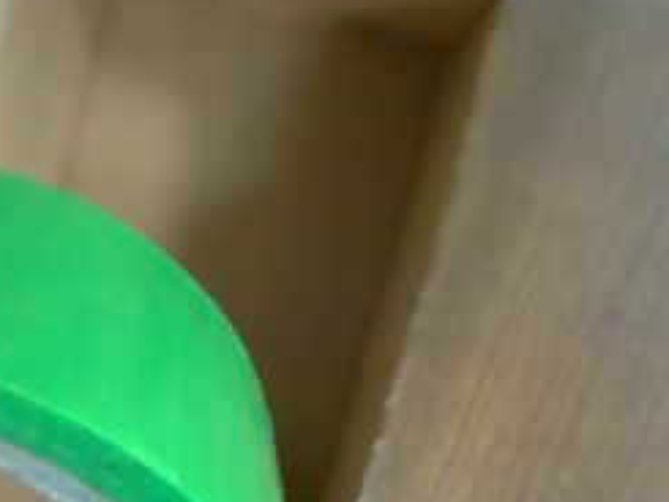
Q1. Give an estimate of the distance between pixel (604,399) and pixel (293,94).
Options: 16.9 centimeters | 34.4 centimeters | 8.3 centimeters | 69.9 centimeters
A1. 16.9 centimeters

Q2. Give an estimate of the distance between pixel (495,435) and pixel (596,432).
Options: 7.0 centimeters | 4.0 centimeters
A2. 4.0 centimeters

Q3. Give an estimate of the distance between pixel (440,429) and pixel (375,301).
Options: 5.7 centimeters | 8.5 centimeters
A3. 5.7 centimeters

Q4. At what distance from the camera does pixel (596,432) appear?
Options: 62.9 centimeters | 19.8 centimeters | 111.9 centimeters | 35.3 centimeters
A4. 35.3 centimeters

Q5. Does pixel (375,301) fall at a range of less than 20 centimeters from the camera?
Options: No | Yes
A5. No

